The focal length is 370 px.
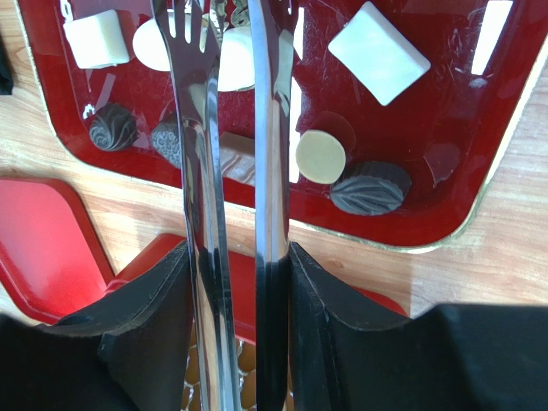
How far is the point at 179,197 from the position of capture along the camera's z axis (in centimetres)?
24.1

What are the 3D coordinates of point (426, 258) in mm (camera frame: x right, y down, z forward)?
(79, 27, 200)

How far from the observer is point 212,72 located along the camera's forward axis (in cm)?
11.9

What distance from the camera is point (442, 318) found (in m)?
0.036

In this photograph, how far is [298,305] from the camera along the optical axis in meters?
0.095

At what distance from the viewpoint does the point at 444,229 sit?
0.170m

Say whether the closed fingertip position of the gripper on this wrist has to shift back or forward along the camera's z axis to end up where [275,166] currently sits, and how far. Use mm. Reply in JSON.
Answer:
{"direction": "back", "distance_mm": 36}

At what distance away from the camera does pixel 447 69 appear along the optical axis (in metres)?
0.151

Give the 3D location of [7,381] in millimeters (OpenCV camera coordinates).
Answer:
(-25, 17, 32)

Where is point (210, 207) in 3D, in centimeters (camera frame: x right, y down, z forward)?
(-2.2, 0.1, 12.5)

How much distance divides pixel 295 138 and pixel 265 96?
0.077 metres

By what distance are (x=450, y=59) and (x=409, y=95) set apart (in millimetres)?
19

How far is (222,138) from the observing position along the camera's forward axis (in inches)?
7.61

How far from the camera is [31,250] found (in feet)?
1.149

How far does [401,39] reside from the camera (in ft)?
0.463

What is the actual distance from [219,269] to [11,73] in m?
0.222

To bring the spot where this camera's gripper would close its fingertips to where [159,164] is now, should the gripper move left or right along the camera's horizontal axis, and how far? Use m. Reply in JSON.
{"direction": "left", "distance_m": 0.056}

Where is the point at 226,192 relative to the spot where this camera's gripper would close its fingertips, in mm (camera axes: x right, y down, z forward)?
(-11, -24, 54)

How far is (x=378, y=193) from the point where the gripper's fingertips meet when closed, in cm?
6.9

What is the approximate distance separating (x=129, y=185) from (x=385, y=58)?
186 mm

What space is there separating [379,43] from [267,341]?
112 millimetres

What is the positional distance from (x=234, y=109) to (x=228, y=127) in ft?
0.036

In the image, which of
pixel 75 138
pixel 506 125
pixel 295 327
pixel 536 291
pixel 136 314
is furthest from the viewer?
pixel 75 138

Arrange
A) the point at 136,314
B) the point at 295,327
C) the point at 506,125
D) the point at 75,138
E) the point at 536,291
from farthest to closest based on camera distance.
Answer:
the point at 75,138, the point at 536,291, the point at 506,125, the point at 295,327, the point at 136,314

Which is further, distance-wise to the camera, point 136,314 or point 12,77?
point 12,77

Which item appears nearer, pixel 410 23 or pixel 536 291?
pixel 410 23

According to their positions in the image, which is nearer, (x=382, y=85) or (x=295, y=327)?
(x=295, y=327)
